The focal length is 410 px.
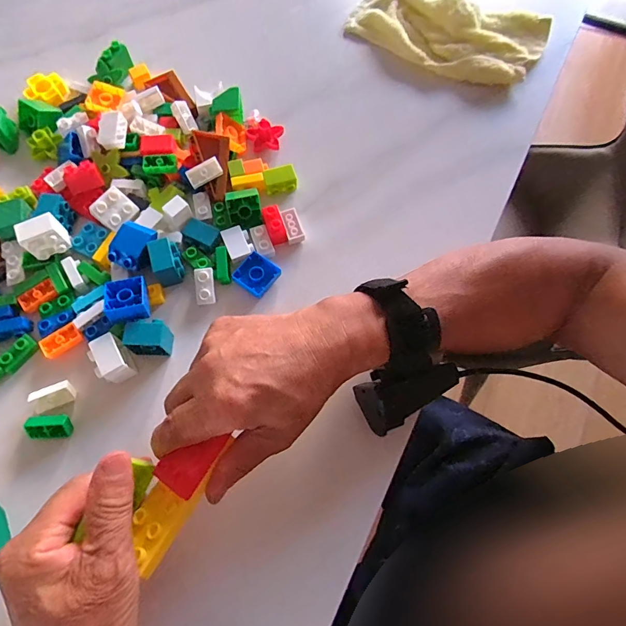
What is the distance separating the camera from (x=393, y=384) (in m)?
0.310

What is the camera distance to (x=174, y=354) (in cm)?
34.5

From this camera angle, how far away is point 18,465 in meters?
0.307

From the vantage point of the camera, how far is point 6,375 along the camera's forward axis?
326mm

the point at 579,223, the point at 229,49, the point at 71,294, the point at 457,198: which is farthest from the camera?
the point at 579,223

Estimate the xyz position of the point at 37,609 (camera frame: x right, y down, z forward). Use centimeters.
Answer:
(-14.1, 15.1, 20.0)

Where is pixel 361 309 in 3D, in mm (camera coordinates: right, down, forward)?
(32, -3, 284)

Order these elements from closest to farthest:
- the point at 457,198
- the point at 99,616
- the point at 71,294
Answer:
the point at 99,616 < the point at 71,294 < the point at 457,198

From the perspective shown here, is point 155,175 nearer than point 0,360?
No

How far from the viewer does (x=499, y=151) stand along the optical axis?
0.449m

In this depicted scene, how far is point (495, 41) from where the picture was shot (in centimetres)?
47.3

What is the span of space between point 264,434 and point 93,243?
247mm

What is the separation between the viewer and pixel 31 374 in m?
0.326

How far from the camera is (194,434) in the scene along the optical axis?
24.2 cm

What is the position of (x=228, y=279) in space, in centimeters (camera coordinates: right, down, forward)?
(-7.8, -3.1, 36.5)

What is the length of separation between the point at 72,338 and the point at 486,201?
41.8cm

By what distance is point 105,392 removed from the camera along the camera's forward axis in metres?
0.331

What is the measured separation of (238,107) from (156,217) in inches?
5.87

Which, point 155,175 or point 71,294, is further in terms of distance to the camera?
point 155,175

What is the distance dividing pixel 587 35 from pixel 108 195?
2447 millimetres

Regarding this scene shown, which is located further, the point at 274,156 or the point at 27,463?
the point at 274,156

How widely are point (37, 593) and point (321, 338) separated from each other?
0.676 feet

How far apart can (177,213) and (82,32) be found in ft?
1.124
